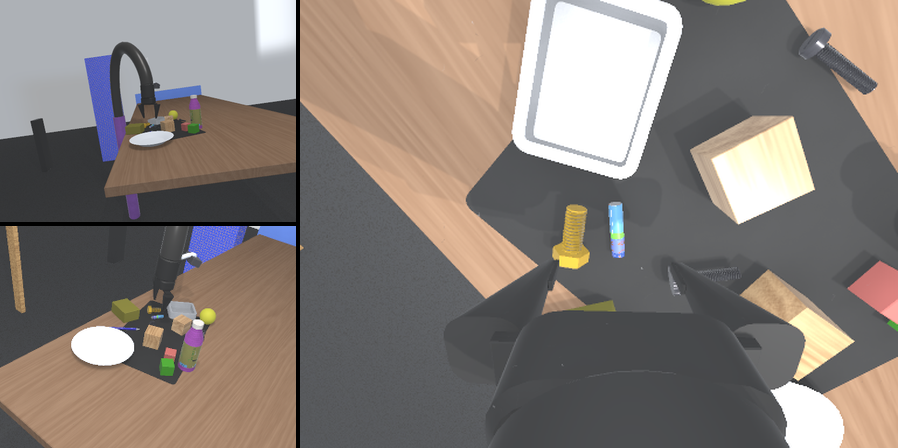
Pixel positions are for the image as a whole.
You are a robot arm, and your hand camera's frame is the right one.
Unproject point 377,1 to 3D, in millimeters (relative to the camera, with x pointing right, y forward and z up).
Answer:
(-138, 170, 138)

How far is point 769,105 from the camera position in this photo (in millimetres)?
181

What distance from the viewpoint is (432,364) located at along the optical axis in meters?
1.412

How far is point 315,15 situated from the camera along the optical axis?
0.174m

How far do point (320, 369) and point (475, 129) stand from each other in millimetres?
2070

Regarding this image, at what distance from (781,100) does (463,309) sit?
4.624 ft

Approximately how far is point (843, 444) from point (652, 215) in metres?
0.355

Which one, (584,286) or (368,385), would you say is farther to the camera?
(368,385)

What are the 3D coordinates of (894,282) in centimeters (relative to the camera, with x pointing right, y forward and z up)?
(22.0, 20.2, -4.4)

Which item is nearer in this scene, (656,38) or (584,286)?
(656,38)

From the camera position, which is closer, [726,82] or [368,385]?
[726,82]

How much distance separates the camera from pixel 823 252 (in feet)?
0.718

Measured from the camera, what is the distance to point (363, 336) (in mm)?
1360

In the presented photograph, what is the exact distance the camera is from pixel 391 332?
4.409 feet

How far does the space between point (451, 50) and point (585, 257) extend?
166mm

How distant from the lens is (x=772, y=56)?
0.561 feet

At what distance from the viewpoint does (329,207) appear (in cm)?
110.6
